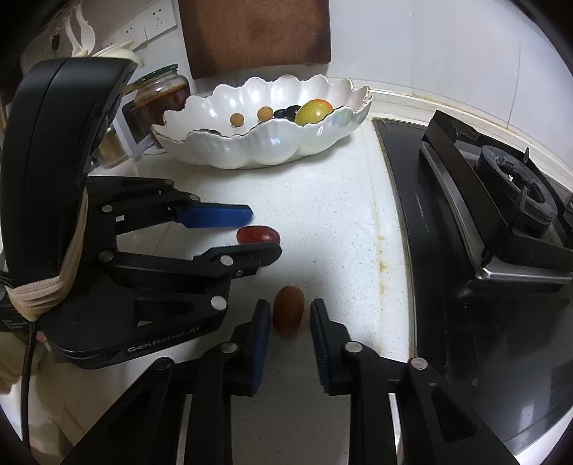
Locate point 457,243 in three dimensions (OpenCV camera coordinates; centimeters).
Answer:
(13.6, -0.2, 14.0)

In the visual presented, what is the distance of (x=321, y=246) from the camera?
0.159m

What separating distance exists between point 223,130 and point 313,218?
23.3 cm

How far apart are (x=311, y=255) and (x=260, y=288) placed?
0.042m

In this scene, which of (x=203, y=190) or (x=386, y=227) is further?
(x=203, y=190)

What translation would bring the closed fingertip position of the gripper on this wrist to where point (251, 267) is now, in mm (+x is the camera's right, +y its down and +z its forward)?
(-23, -24, -3)

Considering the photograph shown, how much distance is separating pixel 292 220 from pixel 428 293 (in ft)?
0.381

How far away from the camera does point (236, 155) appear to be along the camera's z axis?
0.181 metres

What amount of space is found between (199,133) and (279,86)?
266 millimetres

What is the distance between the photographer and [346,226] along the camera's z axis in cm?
16.8

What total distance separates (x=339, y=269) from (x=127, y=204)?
0.141 meters

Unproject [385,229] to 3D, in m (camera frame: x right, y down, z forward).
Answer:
(0.076, -0.013, 0.162)

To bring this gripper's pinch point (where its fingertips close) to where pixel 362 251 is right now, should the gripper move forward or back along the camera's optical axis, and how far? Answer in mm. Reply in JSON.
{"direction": "forward", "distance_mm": 23}

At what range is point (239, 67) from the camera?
0.292 meters

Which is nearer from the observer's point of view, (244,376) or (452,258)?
(244,376)

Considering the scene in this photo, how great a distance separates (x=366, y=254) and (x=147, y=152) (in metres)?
0.405

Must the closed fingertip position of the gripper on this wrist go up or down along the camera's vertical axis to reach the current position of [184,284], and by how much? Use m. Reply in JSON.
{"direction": "up", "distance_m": 0.019}

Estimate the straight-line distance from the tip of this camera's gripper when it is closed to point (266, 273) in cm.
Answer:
3.1

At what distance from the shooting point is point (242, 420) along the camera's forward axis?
0.090m

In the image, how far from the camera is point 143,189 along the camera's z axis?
11.8cm

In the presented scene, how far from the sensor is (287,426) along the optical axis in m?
0.088

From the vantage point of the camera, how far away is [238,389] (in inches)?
2.49

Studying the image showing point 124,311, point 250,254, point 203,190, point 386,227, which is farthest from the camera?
point 203,190

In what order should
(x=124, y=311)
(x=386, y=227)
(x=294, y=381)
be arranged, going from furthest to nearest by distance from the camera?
(x=386, y=227), (x=294, y=381), (x=124, y=311)

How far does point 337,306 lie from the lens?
12.9 cm

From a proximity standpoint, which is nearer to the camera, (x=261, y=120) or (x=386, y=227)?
(x=386, y=227)

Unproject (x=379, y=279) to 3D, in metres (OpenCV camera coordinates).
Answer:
(0.060, 0.022, 0.137)
